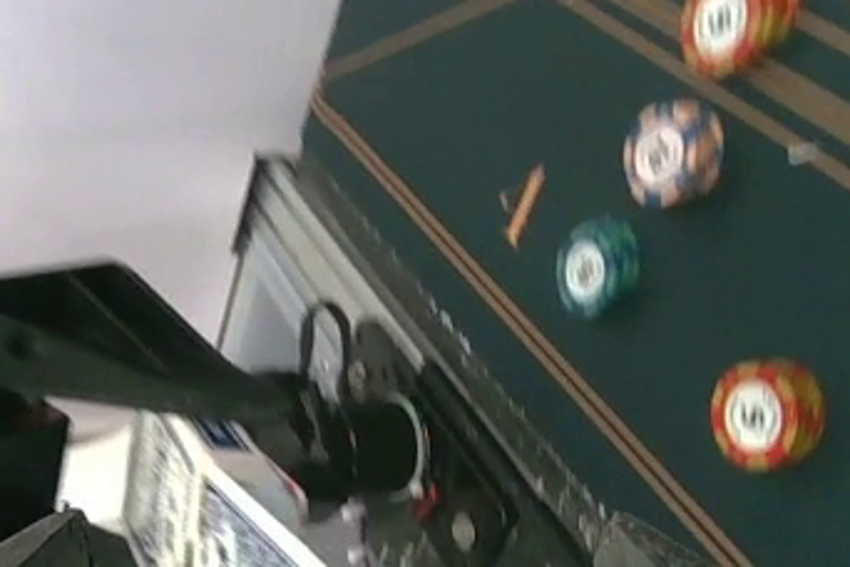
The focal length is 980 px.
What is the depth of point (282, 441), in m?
0.540
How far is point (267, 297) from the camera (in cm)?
82.5
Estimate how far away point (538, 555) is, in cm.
53.4
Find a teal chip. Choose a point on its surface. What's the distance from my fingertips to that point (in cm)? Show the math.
Where the fingertips would meet: at (339, 532), depth ≈ 14.9 cm
Teal chip: at (600, 257), depth ≈ 45.4 cm
Ahead = object depth − fingertip depth = 45.4 − 14.9 = 30.5 cm
Right of the fingertips ≈ 11.8 cm
Down from the fingertips ≈ -8.7 cm
Straight-line distance = √(ahead² + right² + down²) = √(30.5² + 11.8² + (-8.7)²) = 33.8 cm
